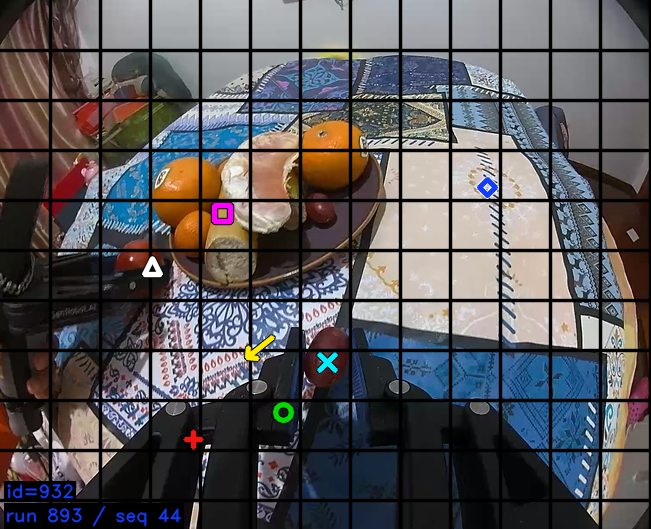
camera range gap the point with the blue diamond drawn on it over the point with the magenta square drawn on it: 0.03 meters
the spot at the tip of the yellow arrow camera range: 0.15 meters
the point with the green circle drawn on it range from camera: 0.07 meters
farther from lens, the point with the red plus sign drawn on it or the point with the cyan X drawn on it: the point with the cyan X drawn on it
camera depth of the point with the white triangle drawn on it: 0.18 meters
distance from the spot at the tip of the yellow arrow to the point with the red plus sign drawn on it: 0.09 meters
